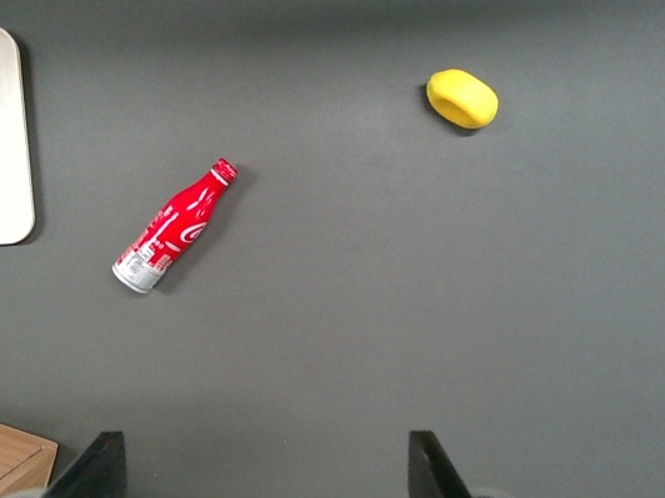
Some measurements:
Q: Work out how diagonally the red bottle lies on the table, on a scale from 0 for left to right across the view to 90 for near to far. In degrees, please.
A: 47°
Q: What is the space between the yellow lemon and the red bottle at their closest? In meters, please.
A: 0.235 m
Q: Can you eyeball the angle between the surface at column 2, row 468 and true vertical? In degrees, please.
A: 1°
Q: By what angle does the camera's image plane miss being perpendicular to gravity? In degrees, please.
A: 3°
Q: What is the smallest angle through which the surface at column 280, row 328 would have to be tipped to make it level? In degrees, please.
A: 0°
